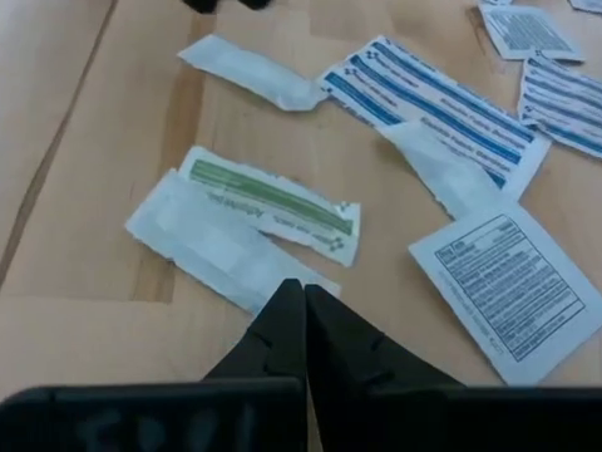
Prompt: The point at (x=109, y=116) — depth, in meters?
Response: Estimated at 0.137m.

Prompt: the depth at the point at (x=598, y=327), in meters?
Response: 0.128m, roughly.

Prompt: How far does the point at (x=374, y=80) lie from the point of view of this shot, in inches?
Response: Maybe 6.9in.

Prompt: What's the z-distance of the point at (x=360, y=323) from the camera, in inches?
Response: It's roughly 3.2in from the lens.

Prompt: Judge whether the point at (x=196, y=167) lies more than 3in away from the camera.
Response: Yes.

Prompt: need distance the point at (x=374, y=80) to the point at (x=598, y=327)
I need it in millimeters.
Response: 119mm or so.

